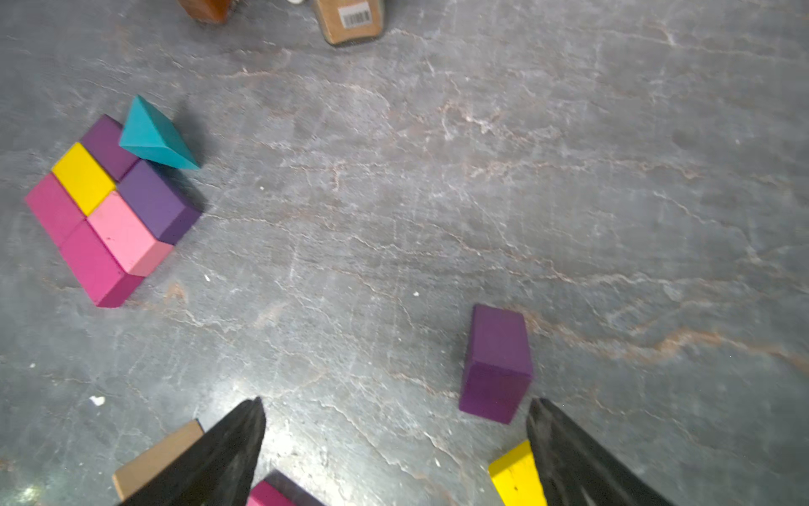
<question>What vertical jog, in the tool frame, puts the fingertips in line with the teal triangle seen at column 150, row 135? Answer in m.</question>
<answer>The up/down move of the end effector in its own frame that lines it up with the teal triangle seen at column 150, row 135 is 0.067 metres up.</answer>
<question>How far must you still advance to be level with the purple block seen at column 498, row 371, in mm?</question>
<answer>Along the gripper's pointing direction, the purple block seen at column 498, row 371 lies ahead of the fingertips by 38 millimetres.</answer>
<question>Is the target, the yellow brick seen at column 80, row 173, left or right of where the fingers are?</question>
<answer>For alignment with the yellow brick seen at column 80, row 173, the direction of travel is left.</answer>
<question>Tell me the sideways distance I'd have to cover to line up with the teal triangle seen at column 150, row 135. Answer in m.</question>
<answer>I need to move sideways to line up with the teal triangle seen at column 150, row 135, and the move is 0.177 metres to the left.</answer>
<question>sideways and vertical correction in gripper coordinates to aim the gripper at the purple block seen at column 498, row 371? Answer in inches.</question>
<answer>The in-plane displacement from the gripper axis to the purple block seen at column 498, row 371 amounts to 2.0 inches to the right and 0.9 inches down.</answer>
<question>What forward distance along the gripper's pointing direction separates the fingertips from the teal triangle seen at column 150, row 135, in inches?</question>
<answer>Along where the gripper points, the separation between its tips and the teal triangle seen at column 150, row 135 is 5.9 inches.</answer>
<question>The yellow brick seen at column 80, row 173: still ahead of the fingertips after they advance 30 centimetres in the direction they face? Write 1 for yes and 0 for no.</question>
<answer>0</answer>
